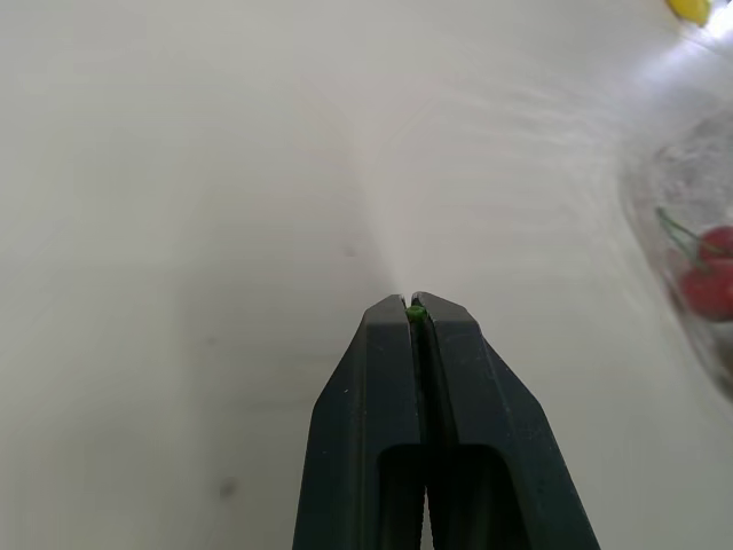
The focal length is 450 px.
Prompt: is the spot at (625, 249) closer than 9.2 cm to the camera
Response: No

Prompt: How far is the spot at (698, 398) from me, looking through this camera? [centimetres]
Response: 18.6 cm

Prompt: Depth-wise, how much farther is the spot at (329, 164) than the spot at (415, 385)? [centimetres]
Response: 6.5 cm

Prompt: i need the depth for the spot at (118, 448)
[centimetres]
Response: 7.8 cm

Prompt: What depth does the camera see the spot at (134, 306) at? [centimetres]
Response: 8.9 cm

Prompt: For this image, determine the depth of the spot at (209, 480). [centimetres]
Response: 8.1 cm

